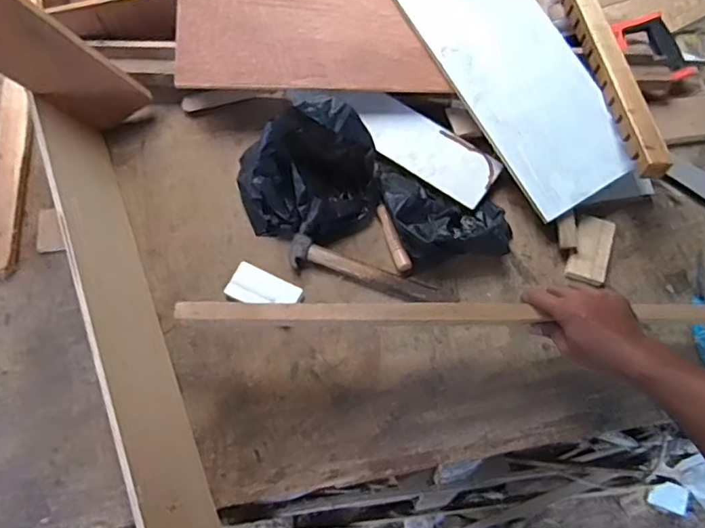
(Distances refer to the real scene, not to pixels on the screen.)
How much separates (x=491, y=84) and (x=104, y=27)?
61.7 centimetres

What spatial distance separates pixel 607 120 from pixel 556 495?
1.024 metres

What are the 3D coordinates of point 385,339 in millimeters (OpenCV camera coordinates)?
(49, 109, 776)

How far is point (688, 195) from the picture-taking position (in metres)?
0.846

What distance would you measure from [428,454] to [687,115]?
0.724 m

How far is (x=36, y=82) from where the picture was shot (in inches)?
30.78

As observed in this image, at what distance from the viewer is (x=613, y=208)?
838 mm

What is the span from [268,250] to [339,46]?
335 millimetres

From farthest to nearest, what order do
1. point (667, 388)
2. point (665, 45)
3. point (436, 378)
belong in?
1. point (665, 45)
2. point (436, 378)
3. point (667, 388)

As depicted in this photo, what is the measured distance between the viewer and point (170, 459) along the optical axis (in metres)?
0.662

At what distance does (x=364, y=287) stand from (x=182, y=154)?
36.6 centimetres

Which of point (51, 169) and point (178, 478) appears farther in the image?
point (51, 169)

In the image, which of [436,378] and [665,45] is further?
[665,45]

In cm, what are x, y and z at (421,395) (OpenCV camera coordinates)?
(9.7, 18.1, 73.9)

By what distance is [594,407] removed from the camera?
2.394ft

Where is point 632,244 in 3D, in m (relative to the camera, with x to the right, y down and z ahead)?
(0.435, -0.029, 0.826)

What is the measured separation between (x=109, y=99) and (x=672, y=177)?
34.53 inches

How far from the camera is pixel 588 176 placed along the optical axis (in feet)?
2.596

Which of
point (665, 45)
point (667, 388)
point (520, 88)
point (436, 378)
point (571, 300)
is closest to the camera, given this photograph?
point (667, 388)

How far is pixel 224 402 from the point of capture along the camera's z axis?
741 mm

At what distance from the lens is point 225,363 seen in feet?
2.506

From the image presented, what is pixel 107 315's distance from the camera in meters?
0.704

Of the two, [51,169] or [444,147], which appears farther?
[444,147]
